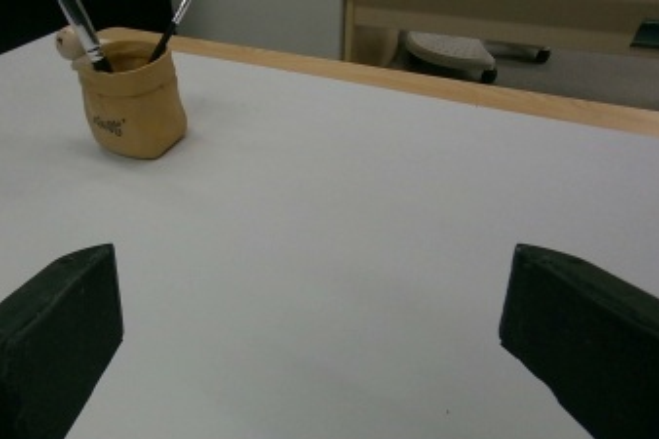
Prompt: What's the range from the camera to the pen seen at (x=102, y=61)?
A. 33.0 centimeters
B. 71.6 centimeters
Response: A.

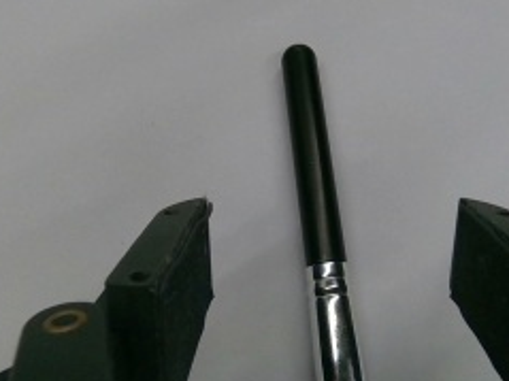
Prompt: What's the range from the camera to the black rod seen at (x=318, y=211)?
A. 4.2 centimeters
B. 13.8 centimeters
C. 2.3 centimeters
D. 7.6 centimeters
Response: B.

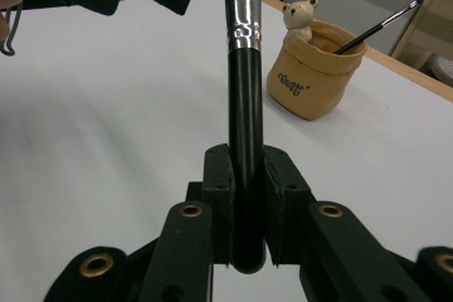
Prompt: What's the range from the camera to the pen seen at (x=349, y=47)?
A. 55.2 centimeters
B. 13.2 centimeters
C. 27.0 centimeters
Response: C.

